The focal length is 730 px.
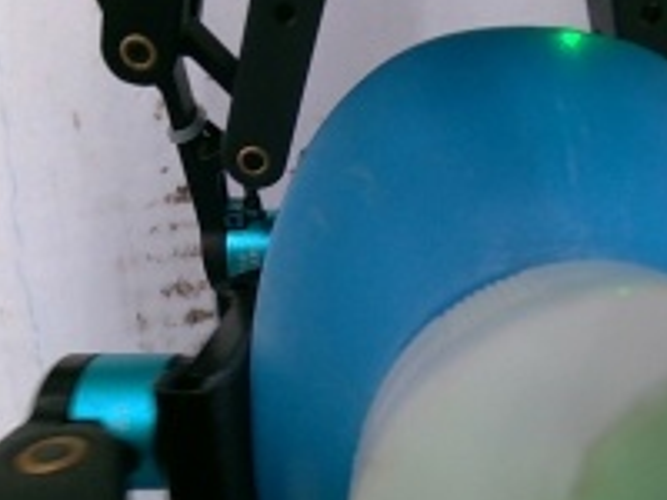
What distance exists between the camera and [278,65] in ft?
0.43

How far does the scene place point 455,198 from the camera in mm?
78

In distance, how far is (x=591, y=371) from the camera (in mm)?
50

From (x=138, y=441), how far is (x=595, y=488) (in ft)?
0.19

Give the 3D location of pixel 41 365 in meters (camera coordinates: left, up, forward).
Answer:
(0.107, -0.043, 0.284)

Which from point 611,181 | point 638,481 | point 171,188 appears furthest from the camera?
point 171,188

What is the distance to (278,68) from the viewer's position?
132 mm

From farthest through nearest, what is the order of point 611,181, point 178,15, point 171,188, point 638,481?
point 171,188 → point 178,15 → point 611,181 → point 638,481

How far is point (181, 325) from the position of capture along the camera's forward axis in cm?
28.2

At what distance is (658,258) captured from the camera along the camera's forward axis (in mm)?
75

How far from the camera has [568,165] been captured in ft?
0.25

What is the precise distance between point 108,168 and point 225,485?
0.22 m

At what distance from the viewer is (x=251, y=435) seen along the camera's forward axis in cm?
9.0

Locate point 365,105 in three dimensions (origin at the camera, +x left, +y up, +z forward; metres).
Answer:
(-0.004, 0.018, 0.090)

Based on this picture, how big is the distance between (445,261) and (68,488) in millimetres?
43

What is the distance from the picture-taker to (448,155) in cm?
8.1

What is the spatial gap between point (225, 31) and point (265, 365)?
21.7cm

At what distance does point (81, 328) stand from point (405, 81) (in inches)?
8.89

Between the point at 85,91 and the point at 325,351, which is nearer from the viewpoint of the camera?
the point at 325,351

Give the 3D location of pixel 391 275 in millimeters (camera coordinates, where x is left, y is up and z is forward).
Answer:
(-6, -3, 78)

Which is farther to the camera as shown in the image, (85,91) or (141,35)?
(85,91)

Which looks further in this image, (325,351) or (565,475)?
(325,351)

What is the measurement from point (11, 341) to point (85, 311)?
2.9 centimetres
